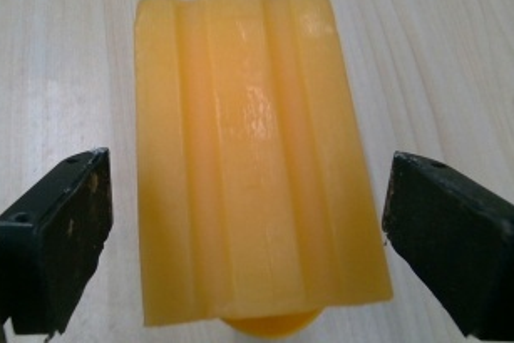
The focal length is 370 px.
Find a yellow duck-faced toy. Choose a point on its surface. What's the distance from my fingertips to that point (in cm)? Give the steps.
Where the fingertips would meet: at (240, 163), depth ≈ 11.2 cm
Yellow duck-faced toy: at (251, 149), depth ≈ 11.3 cm
Ahead = object depth - fingertip depth = 11.3 - 11.2 = 0.1 cm
Right of the fingertips ≈ 0.4 cm
Down from the fingertips ≈ -0.4 cm
Straight-line distance = √(ahead² + right² + down²) = √(0.1² + 0.4² + (-0.4)²) = 0.6 cm
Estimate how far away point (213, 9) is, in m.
0.127
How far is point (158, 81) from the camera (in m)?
0.119
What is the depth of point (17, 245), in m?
0.063
